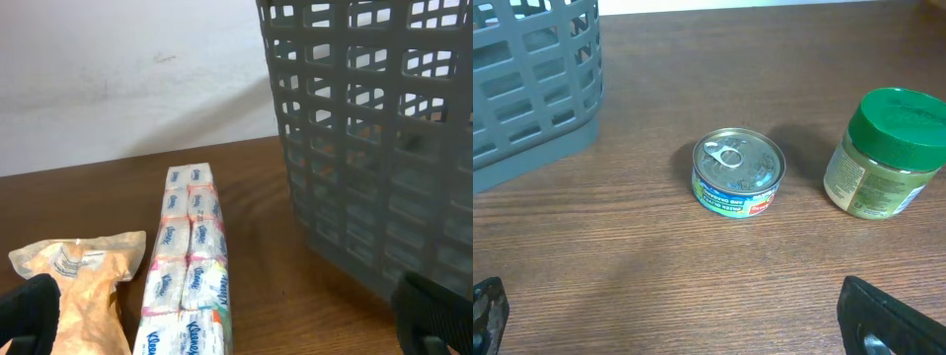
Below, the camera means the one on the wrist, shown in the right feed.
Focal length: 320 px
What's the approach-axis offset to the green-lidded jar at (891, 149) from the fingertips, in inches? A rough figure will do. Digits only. 5
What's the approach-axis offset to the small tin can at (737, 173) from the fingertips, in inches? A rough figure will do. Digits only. 6
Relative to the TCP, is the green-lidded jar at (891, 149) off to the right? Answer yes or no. yes
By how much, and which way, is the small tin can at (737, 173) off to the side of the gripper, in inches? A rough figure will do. 2 to the right
